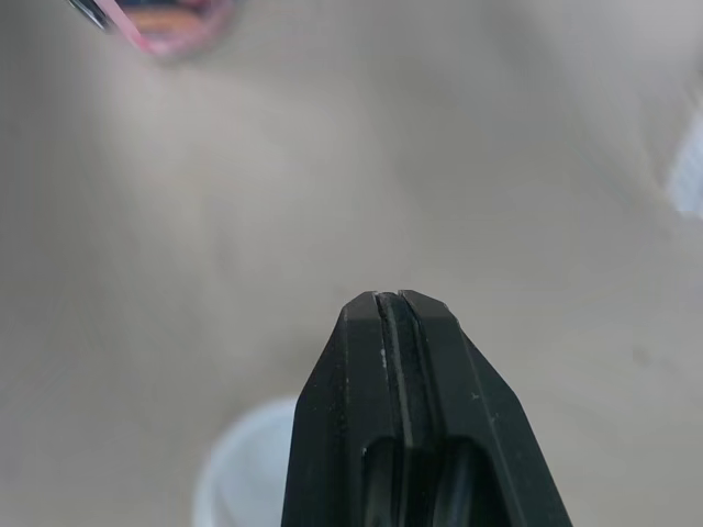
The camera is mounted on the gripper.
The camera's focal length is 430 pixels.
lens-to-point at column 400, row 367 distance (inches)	3
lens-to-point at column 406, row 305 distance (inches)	3
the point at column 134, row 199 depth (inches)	7
